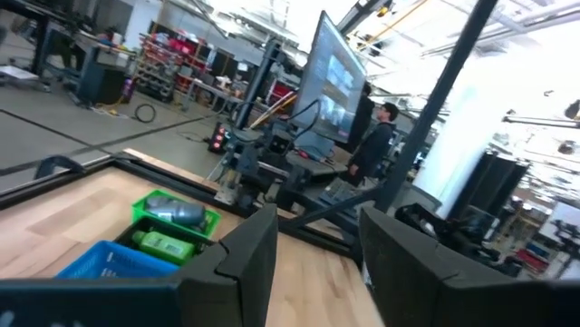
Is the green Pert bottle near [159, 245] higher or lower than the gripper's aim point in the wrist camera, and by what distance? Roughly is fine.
down: 229 mm

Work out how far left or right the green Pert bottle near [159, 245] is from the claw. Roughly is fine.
left: 228 mm

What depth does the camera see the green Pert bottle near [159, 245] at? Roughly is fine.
~477 mm

